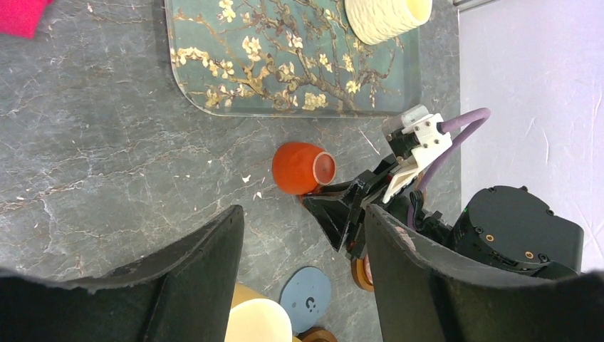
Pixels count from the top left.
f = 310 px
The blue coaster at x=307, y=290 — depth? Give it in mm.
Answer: 402 millimeters
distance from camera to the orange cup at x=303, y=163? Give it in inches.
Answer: 13.5 inches
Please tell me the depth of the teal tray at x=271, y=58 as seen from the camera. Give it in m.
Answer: 0.351 meters
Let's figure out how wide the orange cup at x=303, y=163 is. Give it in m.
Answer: 0.073 meters
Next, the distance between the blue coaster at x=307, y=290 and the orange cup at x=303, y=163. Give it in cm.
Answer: 17.5 centimeters
